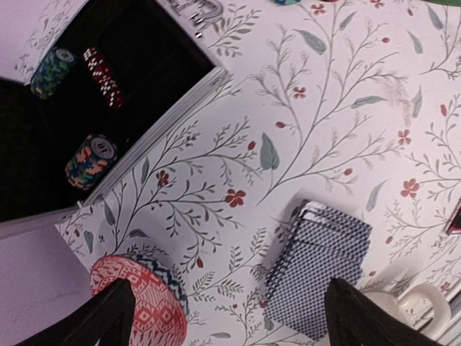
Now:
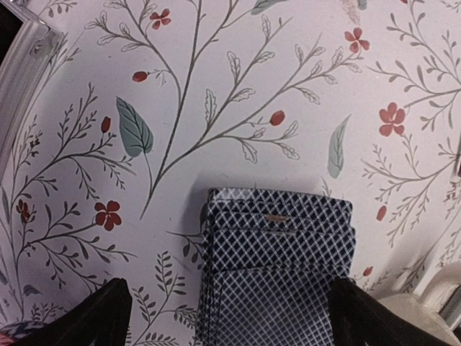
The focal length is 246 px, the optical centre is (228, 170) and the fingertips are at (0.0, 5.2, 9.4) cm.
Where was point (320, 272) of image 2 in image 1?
[346, 259]
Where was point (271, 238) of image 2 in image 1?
[327, 232]
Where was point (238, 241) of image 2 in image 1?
[311, 229]
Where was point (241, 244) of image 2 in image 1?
[312, 231]
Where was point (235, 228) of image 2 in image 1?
[312, 222]
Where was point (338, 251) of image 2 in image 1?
[358, 250]
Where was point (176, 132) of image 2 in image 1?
[293, 163]
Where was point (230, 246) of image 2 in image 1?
[306, 230]
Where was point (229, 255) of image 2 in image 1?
[305, 235]
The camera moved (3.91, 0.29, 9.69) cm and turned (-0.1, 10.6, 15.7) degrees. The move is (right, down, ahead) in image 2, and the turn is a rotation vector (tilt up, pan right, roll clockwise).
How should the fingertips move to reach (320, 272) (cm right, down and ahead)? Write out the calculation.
Match in image 1: (346, 259)
Lens distortion: significant, but it mostly cancels in the depth
Without the rotation = (346, 259) rotated by (0.1, -10.6, -15.7) degrees = (312, 225)
Parallax in y = 225 - 272 = -47 px
Pixels from centre = 225 - 170 = 55 px
Depth = (focal length * move down - pixels from centre * move ahead) / parallax = (246 * 0.29 - 55 * 9.69) / (-47) = (71.34 - 532.95) / (-47) = -461.61 / (-47) = 9.8 cm
Right of the camera ≈ 4.1 cm
Down from the camera ≈ 4.6 cm
From the fingertips = (right, down, depth) - fingertips = (4.1, 4.6, 9.8) - (0.0, 5.2, 9.4) = (4.1, -0.6, 0.4) cm
Between the fingers? maybe
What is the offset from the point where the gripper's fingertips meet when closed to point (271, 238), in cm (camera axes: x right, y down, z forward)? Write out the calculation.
Match in image 1: (327, 232)
Lens distortion: too large to triangulate
Depth by eye ≈ 9.7 cm
Right of the camera = (x - centre x) * depth / focal length = (271 - 228) * 9.7 / 246 = 1.7 cm
Down from the camera = (y - centre y) * depth / focal length = (238 - 170) * 9.7 / 246 = 2.7 cm
From the fingertips = (right, down, depth) - fingertips = (1.7, 2.7, 9.7) - (0.0, 5.2, 9.4) = (1.7, -2.5, 0.3) cm
Between the fingers? no
